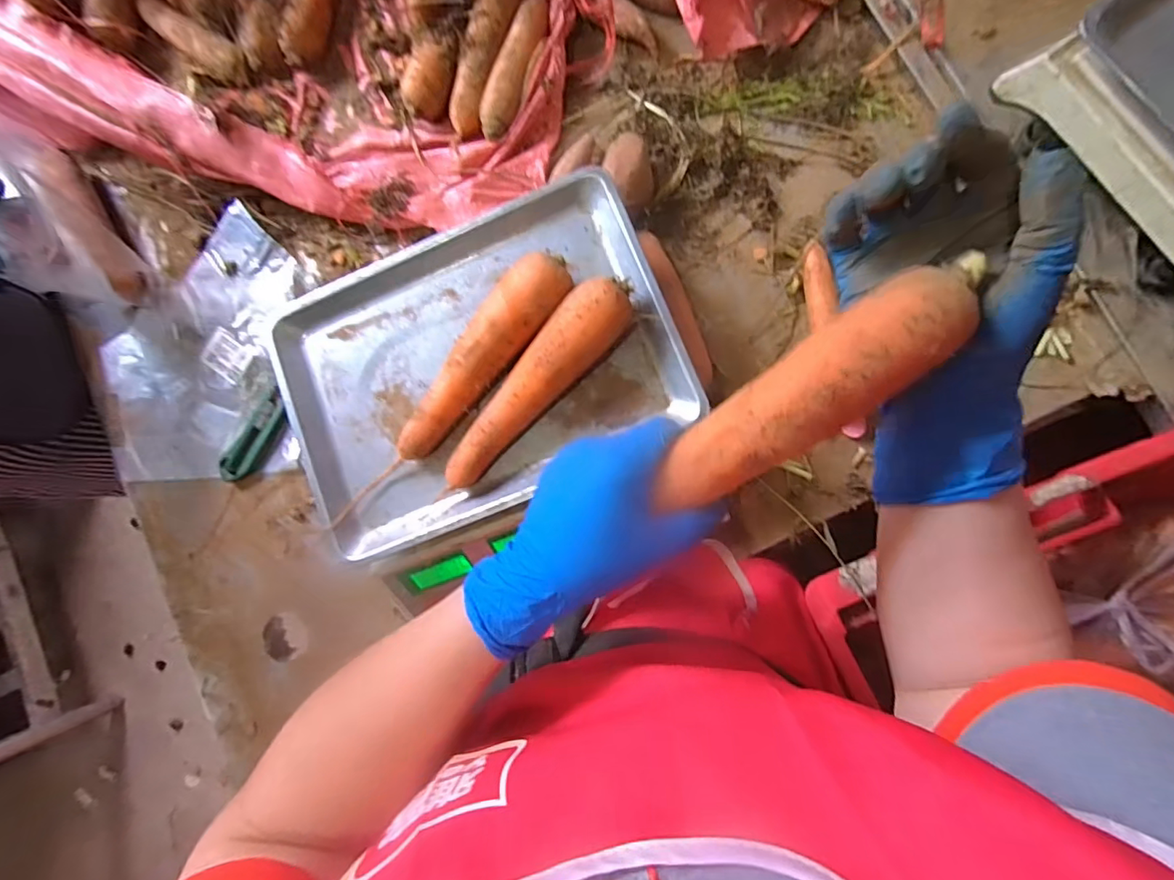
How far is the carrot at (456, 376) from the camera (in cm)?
43.9
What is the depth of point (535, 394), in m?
0.406
